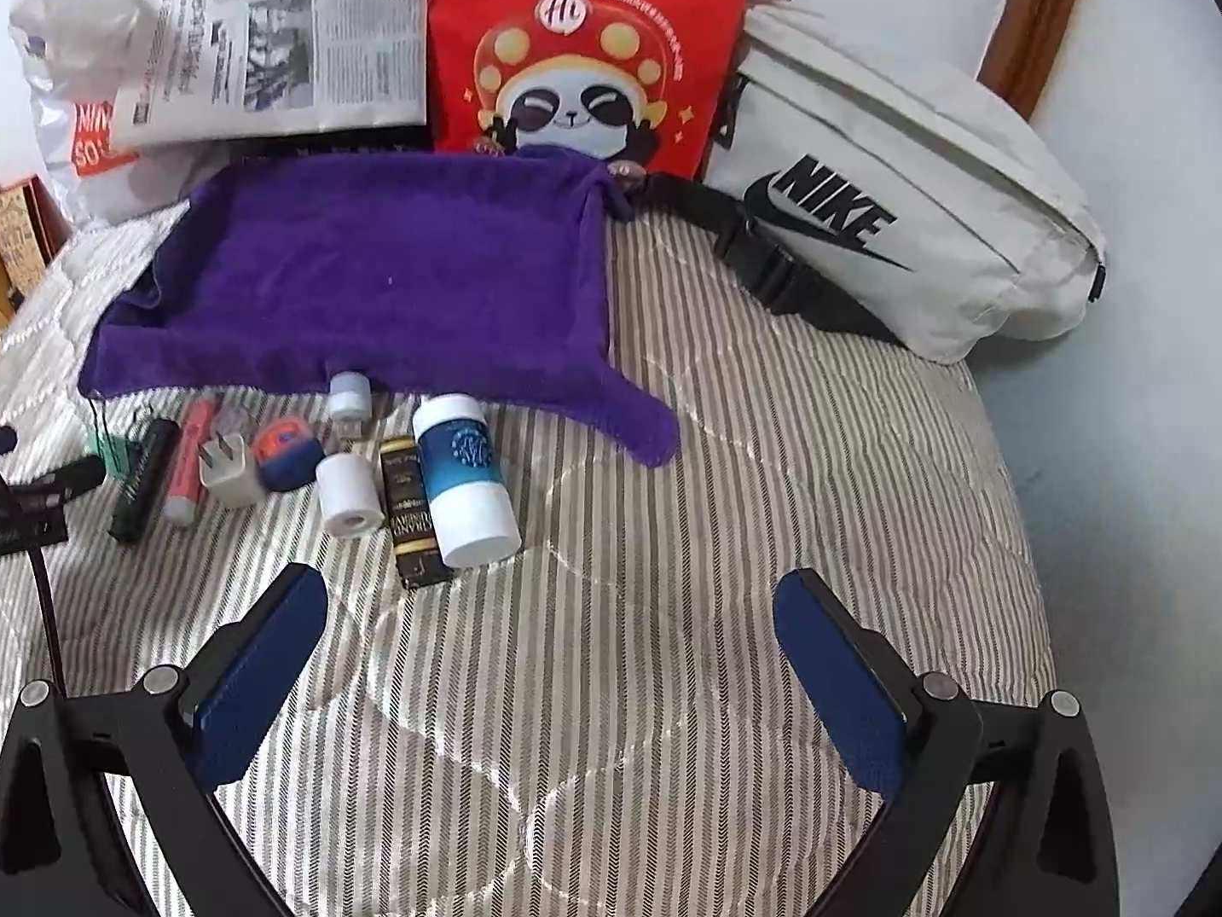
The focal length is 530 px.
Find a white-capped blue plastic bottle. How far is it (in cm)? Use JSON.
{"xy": [464, 478], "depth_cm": 22.4}
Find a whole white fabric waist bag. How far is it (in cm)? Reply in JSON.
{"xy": [906, 214], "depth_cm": 27.8}
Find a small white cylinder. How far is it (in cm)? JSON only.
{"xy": [347, 490], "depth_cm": 22.5}
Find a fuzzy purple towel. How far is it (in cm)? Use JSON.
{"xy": [387, 274], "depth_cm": 33.5}
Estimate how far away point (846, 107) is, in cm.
27.6
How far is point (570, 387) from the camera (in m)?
0.263
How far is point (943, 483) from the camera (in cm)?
27.6
